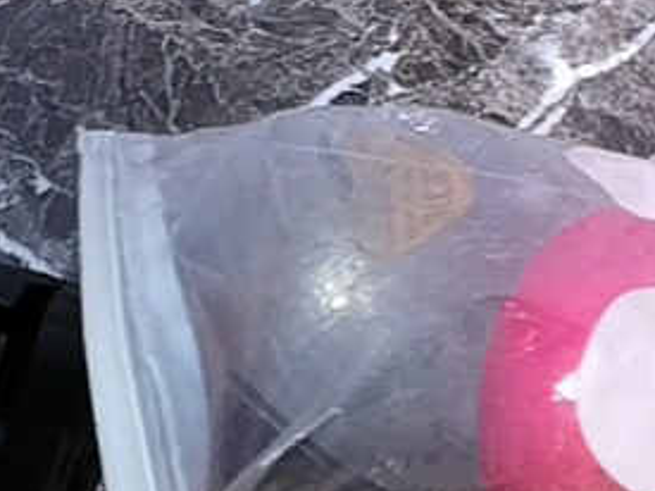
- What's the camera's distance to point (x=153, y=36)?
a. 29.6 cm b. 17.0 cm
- a
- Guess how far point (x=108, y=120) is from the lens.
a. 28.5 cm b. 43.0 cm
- a
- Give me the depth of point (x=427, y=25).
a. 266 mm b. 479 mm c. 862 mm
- a
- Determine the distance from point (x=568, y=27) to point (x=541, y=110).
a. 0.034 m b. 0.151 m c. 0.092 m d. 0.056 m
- a
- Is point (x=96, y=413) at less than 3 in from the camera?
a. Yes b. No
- b
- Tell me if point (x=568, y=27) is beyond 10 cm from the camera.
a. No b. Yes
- b
